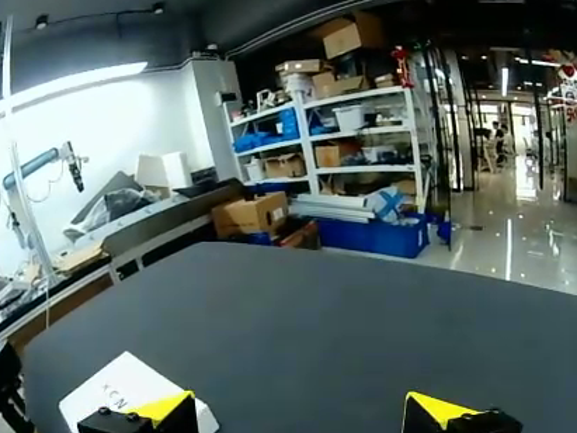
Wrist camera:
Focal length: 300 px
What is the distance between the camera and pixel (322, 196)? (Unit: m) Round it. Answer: 2.89 metres
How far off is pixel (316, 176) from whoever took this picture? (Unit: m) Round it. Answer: 3.16 metres
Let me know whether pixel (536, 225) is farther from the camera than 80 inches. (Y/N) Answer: Y
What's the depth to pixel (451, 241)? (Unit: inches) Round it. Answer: 98 inches
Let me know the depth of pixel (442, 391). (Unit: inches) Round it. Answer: 10 inches
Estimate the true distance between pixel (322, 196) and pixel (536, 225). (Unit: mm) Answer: 2511 millimetres
